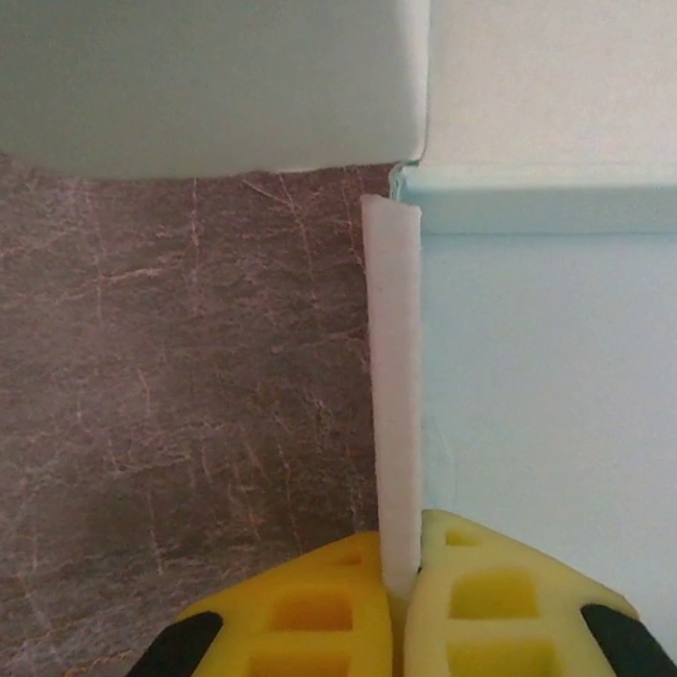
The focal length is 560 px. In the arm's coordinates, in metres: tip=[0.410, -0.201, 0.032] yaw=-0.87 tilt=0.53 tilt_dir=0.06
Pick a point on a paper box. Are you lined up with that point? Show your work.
Paper box: pixel (628, 425)
Where the gripper would land: (372, 510)
Gap right in the image ≈ 0.050 m
Gap up in the image ≈ 0.016 m
Image right, in the arm's axes = (cos(yaw), sin(yaw)) = (cos(-0.87), sin(-0.87)) = (0.645, -0.764)
Image up, in the arm's axes = (-sin(yaw), cos(yaw)) = (0.764, 0.645)
Move = gap right · image right + gap up · image up = 0.050 · (0.645, -0.764) + 0.016 · (0.764, 0.645) = (0.044, -0.028) m
New position = tip + move = (0.410, -0.201) + (0.044, -0.028) = (0.454, -0.229) m
Distance to move = √(0.044² + (-0.028)²) = 0.052 m
Lined up (within 0.02 m)? 0.052 ≥ 0.02, so no
